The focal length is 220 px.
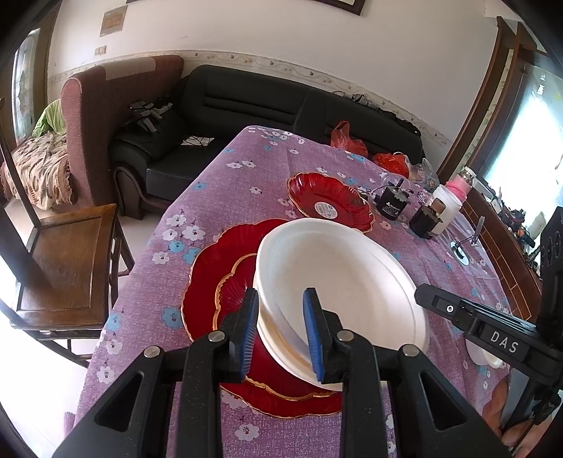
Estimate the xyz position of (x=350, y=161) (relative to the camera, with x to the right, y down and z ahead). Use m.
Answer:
(0.197, -0.216, 0.569)

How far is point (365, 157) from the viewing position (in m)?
1.090

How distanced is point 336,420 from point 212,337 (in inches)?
6.89

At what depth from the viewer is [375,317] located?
0.522ft

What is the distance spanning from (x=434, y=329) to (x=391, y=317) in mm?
189

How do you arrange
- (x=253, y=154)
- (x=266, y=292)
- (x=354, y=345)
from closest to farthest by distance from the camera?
(x=354, y=345) < (x=266, y=292) < (x=253, y=154)

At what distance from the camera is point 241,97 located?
1160mm

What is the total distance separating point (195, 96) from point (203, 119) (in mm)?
194

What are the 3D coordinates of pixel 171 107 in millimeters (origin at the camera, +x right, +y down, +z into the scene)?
(-740, -881, 1131)

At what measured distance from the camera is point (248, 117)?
1215mm

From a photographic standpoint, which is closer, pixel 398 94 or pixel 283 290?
pixel 283 290

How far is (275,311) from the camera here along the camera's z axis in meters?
0.110

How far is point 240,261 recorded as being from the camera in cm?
21.4

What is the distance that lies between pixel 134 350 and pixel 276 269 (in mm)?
147

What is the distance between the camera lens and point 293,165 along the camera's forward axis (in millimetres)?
464

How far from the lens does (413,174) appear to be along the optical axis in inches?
43.84

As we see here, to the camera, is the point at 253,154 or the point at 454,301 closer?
the point at 454,301

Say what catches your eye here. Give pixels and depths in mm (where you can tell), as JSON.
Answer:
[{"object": "black sofa", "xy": [267, 106], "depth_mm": 1194}, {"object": "white bowl", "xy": [338, 282], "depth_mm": 173}, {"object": "wooden chair", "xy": [67, 261]}, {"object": "big red plate", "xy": [211, 278], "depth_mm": 186}]
